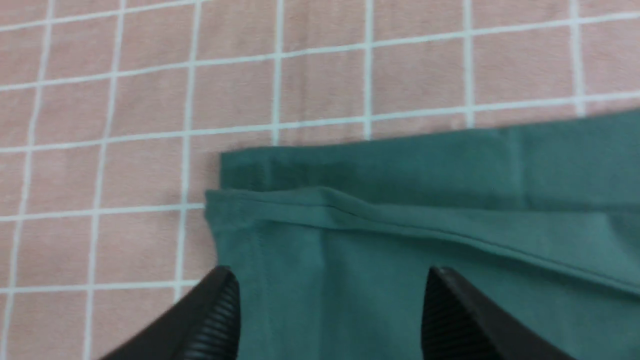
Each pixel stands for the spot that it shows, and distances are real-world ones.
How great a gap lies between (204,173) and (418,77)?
120mm

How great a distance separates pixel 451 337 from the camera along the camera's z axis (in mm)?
96

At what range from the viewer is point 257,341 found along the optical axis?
215mm

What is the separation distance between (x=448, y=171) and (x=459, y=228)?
2.7 cm

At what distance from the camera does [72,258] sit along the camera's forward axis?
0.796 ft

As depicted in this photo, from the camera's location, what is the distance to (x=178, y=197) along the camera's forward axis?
0.238 metres

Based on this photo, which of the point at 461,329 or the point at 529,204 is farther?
the point at 529,204

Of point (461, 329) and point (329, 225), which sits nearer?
point (461, 329)

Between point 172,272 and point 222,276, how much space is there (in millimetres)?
136

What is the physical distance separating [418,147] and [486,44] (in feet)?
0.197

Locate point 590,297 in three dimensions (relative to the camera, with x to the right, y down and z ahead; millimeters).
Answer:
(108, 45, 182)

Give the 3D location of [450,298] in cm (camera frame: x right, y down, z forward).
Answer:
(2.7, 2.4, 9.6)

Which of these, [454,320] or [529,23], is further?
[529,23]

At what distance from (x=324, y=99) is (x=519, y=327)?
0.546 ft

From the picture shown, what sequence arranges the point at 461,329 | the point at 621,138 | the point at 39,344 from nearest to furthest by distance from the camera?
the point at 461,329, the point at 621,138, the point at 39,344

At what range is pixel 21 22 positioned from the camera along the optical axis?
28.2cm

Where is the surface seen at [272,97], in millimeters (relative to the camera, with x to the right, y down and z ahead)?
(-26, -47, 238)

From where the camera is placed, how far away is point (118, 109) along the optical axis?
0.837ft

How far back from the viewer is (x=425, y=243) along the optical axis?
20.5 centimetres

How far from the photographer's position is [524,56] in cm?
21.1

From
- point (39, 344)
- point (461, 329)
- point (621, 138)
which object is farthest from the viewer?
point (39, 344)

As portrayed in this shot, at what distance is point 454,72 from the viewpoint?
21.8 centimetres

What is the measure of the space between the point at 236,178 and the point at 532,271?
144mm
